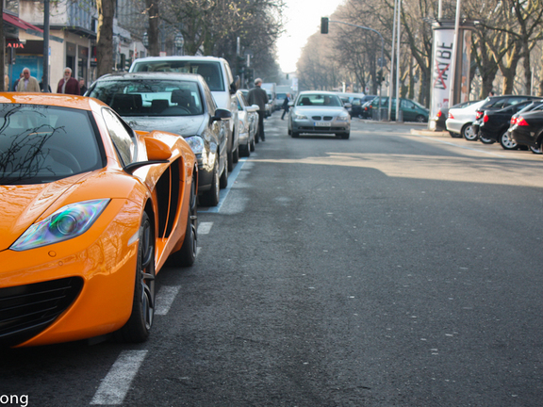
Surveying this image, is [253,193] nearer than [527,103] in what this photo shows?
Yes

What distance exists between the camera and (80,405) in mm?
3192

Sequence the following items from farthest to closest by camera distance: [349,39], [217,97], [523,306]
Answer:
1. [349,39]
2. [217,97]
3. [523,306]

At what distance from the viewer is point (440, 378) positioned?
3648 mm

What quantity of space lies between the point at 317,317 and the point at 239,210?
15.0ft

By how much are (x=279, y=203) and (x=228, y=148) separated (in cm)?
330

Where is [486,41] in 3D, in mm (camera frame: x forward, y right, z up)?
(42168, 11934, 8958)

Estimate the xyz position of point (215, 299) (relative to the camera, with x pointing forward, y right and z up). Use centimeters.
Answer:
(504, -37, -64)

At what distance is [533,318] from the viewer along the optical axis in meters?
4.73

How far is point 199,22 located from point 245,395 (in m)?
34.9

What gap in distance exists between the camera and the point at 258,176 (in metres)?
13.0

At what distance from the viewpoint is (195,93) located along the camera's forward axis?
972 cm

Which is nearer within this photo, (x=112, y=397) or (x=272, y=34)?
(x=112, y=397)

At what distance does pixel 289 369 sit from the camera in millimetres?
3722

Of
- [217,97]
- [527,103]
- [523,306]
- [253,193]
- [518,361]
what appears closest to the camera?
[518,361]

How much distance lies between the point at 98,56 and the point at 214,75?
5713 mm

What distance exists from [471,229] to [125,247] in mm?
5144

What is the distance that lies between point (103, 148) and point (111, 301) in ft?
3.67

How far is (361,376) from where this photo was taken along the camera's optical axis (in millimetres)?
3658

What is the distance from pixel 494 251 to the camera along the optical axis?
6.87 m

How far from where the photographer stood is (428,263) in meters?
6.29

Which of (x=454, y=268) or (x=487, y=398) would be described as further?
(x=454, y=268)

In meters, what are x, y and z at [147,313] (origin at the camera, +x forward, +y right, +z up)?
(4.14, -0.68, -0.60)
